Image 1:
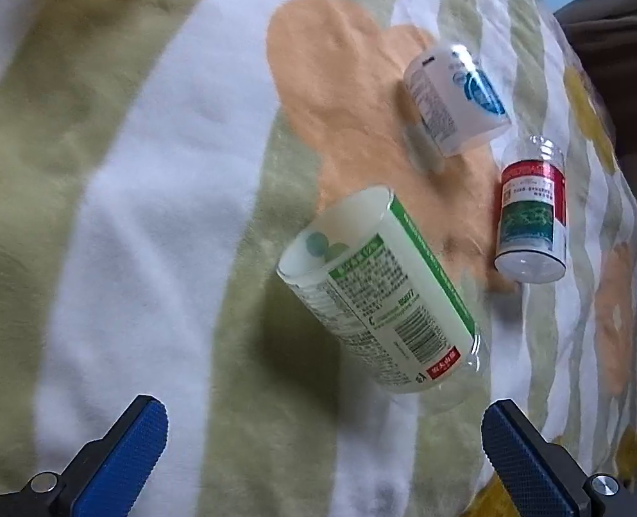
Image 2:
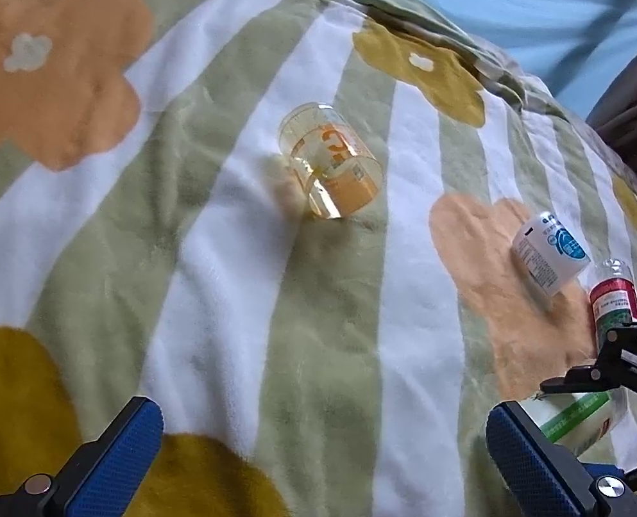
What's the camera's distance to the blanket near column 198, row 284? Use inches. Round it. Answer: 9 inches
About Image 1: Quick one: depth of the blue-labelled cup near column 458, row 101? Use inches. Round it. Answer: 10 inches
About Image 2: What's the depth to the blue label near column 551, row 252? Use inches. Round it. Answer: 14 inches
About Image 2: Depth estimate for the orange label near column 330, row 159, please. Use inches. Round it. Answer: 11 inches
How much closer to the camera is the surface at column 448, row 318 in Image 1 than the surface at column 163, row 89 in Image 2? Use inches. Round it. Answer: 6 inches
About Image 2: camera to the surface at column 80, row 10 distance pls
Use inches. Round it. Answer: 11 inches
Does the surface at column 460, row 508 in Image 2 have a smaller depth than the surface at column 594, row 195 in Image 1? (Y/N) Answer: Y
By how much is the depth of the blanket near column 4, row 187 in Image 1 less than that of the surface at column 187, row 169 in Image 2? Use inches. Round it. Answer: 6 inches
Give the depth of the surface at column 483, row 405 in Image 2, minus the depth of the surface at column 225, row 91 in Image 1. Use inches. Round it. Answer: 3 inches
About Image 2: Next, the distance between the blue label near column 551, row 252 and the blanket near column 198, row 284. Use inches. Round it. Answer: 13 inches
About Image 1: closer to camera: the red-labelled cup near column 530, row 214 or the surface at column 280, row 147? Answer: the surface at column 280, row 147
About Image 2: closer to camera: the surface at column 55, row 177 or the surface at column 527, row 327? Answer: the surface at column 55, row 177
